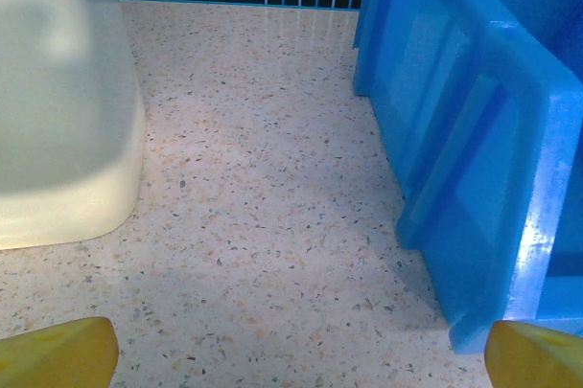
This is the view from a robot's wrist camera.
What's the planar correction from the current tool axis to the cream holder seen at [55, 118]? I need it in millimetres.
You'd move 91 mm left and 39 mm up.
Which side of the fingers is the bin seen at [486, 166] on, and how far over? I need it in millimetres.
Looks like 63 mm right.
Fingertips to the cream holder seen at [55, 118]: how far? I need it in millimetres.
119 mm away.
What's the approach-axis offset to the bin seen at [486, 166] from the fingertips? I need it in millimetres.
About 52 mm, forward only.
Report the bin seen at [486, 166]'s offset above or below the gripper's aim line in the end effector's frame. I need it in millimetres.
Move 27 mm up.
